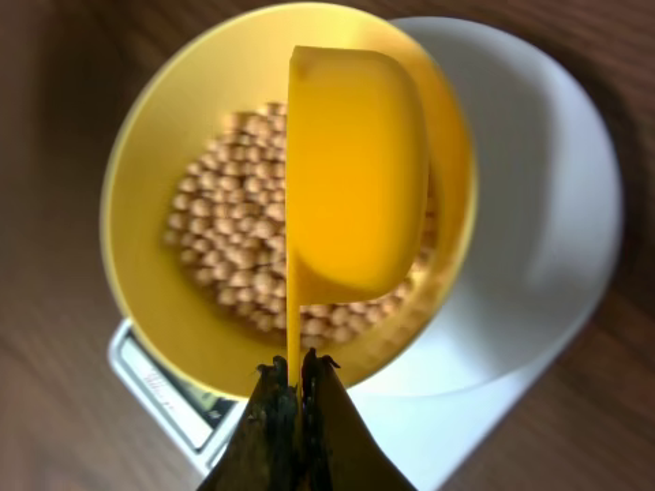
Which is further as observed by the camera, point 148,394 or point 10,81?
point 10,81

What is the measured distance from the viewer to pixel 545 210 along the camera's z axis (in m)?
0.147

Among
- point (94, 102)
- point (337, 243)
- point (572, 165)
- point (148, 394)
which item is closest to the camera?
point (337, 243)

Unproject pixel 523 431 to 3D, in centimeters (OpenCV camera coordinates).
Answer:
(7.5, 7.2, 17.8)

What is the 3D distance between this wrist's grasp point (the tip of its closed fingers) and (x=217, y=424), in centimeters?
11.8

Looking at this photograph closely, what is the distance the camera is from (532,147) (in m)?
0.150

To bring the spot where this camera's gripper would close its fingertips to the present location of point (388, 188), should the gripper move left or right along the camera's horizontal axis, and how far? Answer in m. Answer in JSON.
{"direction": "right", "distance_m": 0.022}

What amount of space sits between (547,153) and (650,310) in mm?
74

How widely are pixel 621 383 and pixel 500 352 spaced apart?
57 millimetres

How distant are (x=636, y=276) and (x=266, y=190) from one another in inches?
5.52

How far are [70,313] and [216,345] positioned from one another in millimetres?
157

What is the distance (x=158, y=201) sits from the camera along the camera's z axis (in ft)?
0.520

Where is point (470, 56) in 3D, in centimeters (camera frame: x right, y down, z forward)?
(5.0, -6.7, 16.1)

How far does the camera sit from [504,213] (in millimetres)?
151

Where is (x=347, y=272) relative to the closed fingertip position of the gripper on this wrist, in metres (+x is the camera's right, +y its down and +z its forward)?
(0.013, -0.029, 0.002)

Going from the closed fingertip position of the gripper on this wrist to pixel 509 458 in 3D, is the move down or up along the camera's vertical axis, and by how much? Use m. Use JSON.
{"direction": "down", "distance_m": 0.048}

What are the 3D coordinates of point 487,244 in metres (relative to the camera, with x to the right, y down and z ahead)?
(0.052, 0.000, 0.151)

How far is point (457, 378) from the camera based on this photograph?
153 millimetres

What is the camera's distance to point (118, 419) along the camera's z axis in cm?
23.0

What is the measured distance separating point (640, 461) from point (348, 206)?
154 mm

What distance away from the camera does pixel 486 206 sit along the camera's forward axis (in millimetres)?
154

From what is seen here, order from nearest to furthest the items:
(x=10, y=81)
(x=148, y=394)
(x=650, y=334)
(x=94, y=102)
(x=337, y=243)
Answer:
(x=337, y=243)
(x=650, y=334)
(x=148, y=394)
(x=94, y=102)
(x=10, y=81)

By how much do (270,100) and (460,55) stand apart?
0.228 ft

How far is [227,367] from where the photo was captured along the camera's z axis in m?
0.136

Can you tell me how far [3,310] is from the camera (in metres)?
0.265

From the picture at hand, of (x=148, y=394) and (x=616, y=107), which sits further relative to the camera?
(x=148, y=394)

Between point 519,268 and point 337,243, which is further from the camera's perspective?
point 519,268
